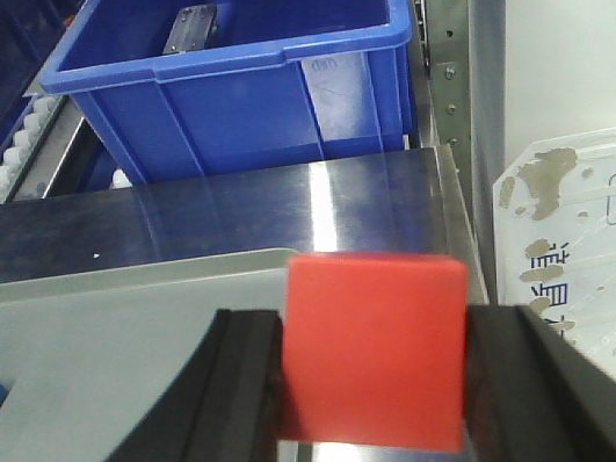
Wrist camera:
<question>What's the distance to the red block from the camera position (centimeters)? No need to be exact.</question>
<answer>Looks like 11 centimeters.</answer>
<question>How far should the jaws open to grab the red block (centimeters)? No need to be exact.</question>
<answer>It's about 3 centimeters across.</answer>
